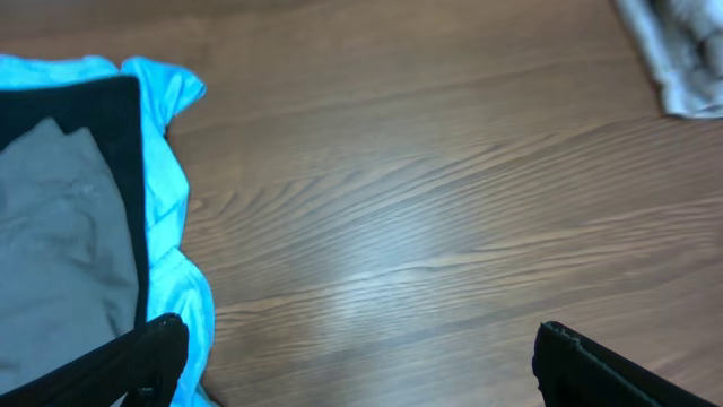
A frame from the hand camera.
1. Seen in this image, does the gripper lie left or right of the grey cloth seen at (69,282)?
right
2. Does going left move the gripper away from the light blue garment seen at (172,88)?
no
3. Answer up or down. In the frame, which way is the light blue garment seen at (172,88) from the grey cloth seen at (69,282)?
up
